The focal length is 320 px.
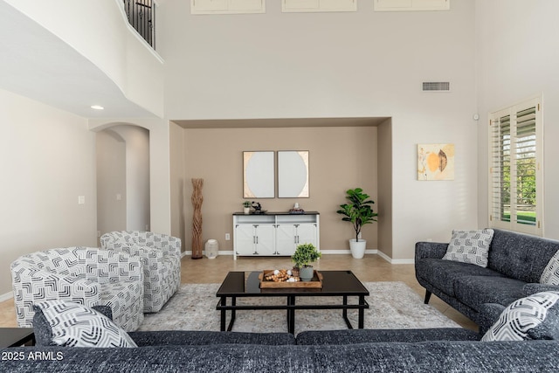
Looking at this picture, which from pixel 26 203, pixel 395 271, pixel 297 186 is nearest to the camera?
pixel 26 203

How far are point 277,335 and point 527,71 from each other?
181 inches

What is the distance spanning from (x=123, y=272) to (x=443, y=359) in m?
2.79

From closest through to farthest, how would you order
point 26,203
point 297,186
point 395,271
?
point 26,203 → point 395,271 → point 297,186

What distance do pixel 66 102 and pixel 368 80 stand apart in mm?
4594

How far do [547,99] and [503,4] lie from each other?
181cm

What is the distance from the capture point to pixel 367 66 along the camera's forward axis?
5.51m

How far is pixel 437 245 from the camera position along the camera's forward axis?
12.4 ft

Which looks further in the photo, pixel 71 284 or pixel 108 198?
pixel 108 198

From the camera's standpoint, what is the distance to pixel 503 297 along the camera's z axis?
8.00ft

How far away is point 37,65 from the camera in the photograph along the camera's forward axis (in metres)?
3.08

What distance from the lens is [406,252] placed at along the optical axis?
557 cm

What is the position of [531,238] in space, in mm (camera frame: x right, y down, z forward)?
(2363, 491, 3041)

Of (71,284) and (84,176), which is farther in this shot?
(84,176)

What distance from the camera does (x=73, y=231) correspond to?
5.05 metres

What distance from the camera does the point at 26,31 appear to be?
242 cm

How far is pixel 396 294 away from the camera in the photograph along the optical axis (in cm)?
383

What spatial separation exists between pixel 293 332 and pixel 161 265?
153 centimetres

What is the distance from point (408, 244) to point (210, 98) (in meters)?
4.23

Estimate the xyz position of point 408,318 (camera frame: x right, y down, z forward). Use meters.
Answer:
(1.24, 1.27, 3.13)

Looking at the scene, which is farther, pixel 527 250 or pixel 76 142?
pixel 76 142

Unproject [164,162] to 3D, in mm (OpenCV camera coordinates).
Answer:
(-2002, -411, 5652)

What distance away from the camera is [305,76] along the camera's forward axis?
5.54 meters
